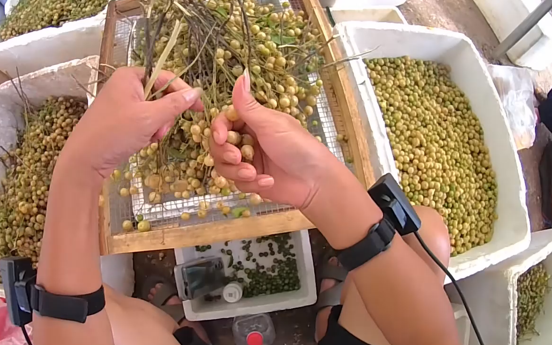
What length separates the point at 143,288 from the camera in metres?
0.661

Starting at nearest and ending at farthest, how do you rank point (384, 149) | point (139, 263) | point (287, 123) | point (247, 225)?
1. point (287, 123)
2. point (247, 225)
3. point (384, 149)
4. point (139, 263)

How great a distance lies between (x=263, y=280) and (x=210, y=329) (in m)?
0.196

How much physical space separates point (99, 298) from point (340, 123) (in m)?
0.456

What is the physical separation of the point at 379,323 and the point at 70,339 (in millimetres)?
308

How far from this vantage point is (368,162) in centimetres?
46.8

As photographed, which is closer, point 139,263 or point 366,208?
point 366,208

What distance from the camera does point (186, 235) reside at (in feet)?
1.365

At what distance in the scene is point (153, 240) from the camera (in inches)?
16.09

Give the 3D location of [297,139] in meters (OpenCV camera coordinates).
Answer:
(0.019, -0.029, 0.255)

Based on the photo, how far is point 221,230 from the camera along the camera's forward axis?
0.422m

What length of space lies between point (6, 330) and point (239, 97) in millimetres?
574

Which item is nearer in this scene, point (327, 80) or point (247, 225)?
point (247, 225)

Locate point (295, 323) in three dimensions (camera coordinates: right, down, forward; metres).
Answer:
(0.065, 0.398, 0.700)

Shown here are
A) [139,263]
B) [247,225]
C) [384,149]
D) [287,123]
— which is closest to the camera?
[287,123]

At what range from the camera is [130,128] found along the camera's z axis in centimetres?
20.5

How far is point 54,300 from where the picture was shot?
0.164 m

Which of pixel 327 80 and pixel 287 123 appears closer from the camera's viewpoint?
pixel 287 123

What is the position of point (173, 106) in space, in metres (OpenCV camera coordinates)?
(-0.088, -0.060, 0.239)

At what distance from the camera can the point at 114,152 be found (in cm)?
20.5

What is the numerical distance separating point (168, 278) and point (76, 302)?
0.550 m

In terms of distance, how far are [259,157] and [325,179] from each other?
71 millimetres

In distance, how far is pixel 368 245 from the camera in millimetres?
263
